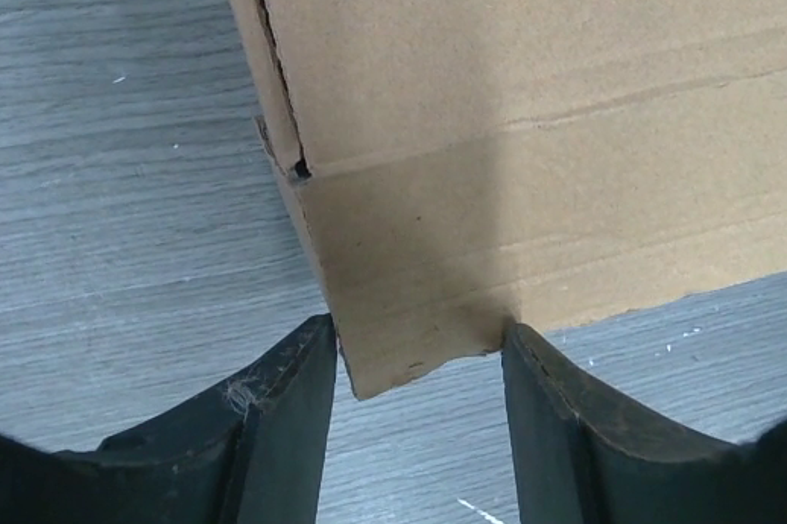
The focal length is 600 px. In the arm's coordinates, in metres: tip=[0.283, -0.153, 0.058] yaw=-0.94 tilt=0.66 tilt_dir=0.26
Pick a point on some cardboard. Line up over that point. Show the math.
Cardboard: pixel (555, 108)
Spot straight below the gripper: (414, 323)
Error right in the picture ≈ 0.023 m
Error up in the picture ≈ 0.054 m
Picture right, in the arm's axes = (cos(yaw), sin(yaw)) = (cos(-0.94), sin(-0.94)) = (0.590, -0.808)
Picture up, in the arm's axes = (-sin(yaw), cos(yaw)) = (0.808, 0.590)
Move = error right * picture right + error up * picture up = 0.023 * (0.590, -0.808) + 0.054 * (0.808, 0.590) = (0.057, 0.013) m
Goal = tip + move = (0.283, -0.153) + (0.057, 0.013) = (0.340, -0.140) m
Distance to move = sqrt(0.057^2 + 0.013^2) = 0.058 m
Lined up already (within 0.02 m)? 0.058 >= 0.02, so no
